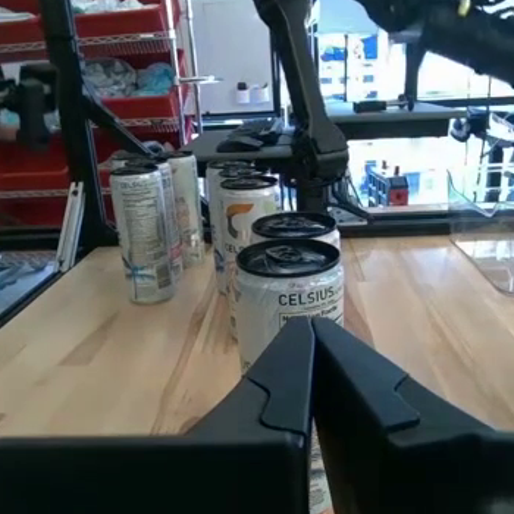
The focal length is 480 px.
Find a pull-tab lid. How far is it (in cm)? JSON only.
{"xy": [282, 259], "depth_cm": 20.6}
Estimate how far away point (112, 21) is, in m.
2.491
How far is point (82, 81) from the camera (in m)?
0.719
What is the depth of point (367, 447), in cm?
6.5
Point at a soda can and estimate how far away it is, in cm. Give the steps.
Location: (135, 179)
Opposite edges: (133, 162), (151, 303)
Apparent size = √((151 - 133)² + (303 - 162)²) = 142 px
Actual size ≈ 16.4 cm
Depth = focal length × actual size / apparent size = 480 × 16.4 / 142 = 55.4 cm
